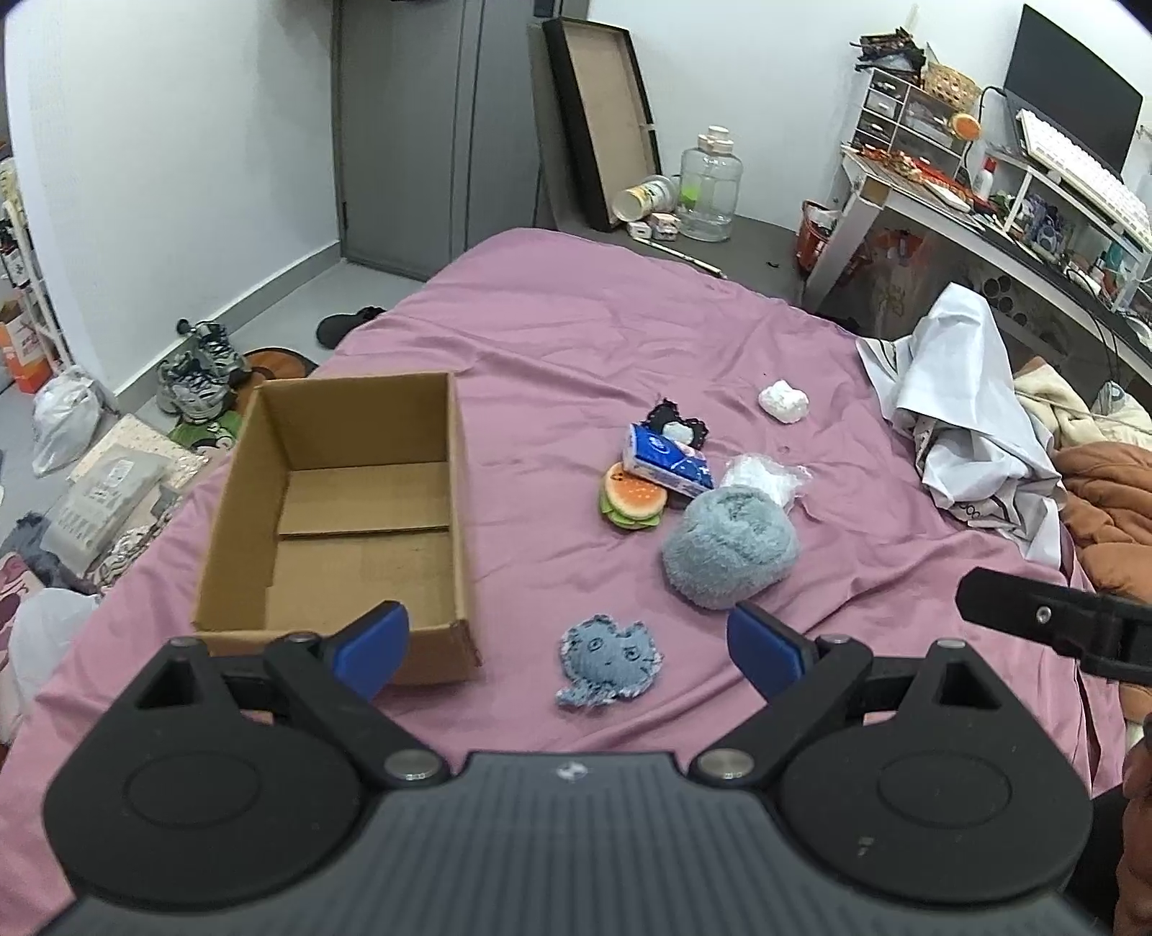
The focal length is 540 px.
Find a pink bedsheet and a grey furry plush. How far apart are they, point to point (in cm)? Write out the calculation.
Pink bedsheet: pixel (561, 336), depth ~ 57.0 cm
Grey furry plush: pixel (734, 544), depth ~ 32.8 cm
Gap in the image plane ~ 22.7 cm
Depth gap = 57.0 - 32.8 = 24.2 cm
Total distance = sqrt(gap in the image plane**2 + depth gap**2) = sqrt(22.7**2 + 24.2**2) = 33.2 cm
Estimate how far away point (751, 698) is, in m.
0.319
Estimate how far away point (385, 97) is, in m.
1.148
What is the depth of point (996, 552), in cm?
41.1
